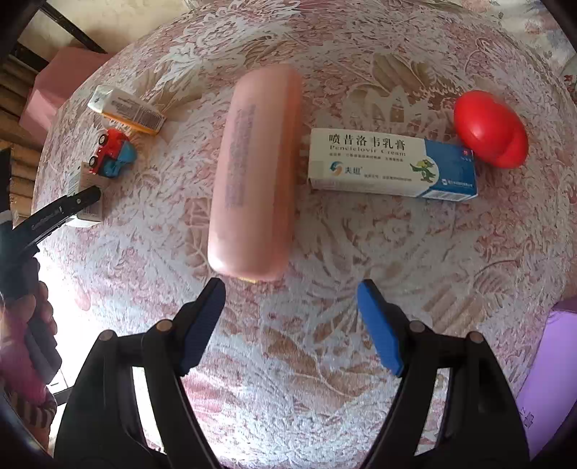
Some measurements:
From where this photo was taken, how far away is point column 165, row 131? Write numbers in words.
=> Seven inches
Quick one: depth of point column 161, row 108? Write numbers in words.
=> Seven inches
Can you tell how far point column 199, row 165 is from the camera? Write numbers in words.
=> Six inches
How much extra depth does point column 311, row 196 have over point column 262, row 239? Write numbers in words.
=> One inch
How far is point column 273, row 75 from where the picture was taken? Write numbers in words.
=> Five inches
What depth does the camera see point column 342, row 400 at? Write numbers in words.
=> Five inches
